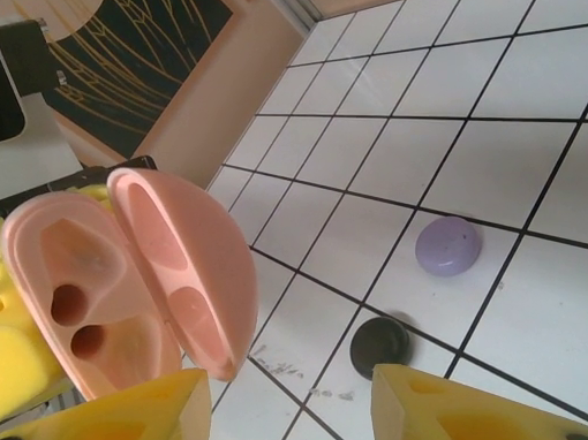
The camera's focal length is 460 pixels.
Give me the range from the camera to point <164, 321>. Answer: ~10.1 centimetres.
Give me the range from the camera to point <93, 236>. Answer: ~9.0 centimetres.
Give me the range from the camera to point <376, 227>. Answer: ~43.7 centimetres.
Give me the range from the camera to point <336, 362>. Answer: ~38.5 centimetres.
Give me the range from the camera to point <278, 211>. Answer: ~56.2 centimetres.
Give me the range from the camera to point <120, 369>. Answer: ~9.7 centimetres.
